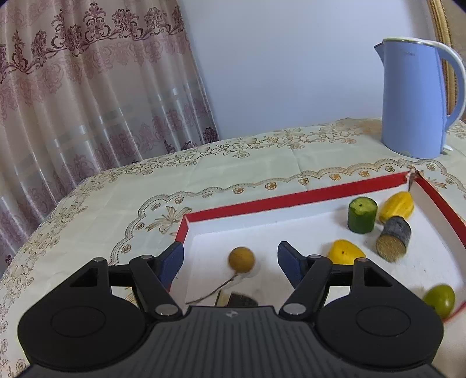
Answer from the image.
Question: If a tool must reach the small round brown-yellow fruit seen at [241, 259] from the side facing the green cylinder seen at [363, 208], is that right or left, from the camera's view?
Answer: Right

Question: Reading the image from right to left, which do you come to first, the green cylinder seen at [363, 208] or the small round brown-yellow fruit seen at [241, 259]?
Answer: The green cylinder

